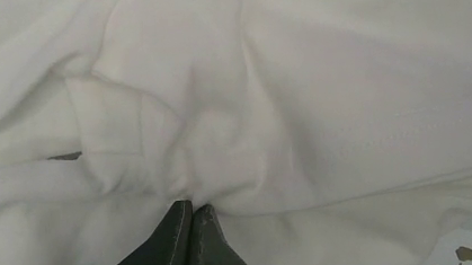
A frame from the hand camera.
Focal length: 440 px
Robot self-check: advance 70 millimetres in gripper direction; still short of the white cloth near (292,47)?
no
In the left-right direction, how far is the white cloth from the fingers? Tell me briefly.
Should be 33 millimetres right.
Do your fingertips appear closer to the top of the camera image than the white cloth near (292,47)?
No.
